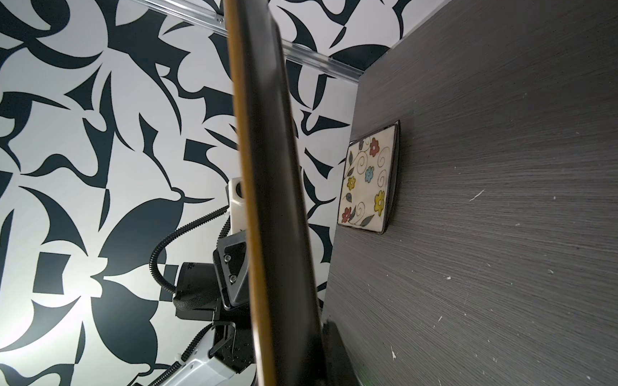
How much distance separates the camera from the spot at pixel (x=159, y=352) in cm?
Approx. 65 cm.
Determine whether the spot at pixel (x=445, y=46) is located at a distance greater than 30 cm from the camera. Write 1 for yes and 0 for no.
1
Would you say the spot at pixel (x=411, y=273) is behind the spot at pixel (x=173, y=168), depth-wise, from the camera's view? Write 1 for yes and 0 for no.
0
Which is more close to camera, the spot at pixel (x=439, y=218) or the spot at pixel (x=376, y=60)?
The spot at pixel (x=439, y=218).
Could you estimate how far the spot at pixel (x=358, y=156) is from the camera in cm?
Approx. 62 cm.
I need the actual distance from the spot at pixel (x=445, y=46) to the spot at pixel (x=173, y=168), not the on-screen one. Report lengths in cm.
Approx. 68 cm.
